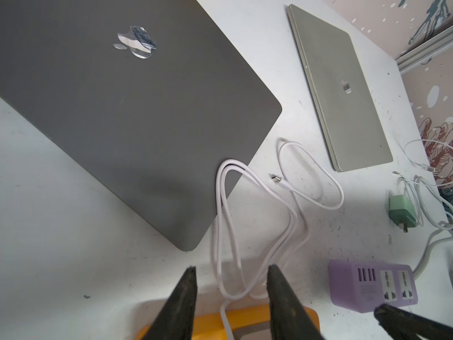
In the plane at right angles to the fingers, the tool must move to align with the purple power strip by 6.4 inches right and 5.3 inches down.
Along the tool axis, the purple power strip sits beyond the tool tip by 3.2 inches.
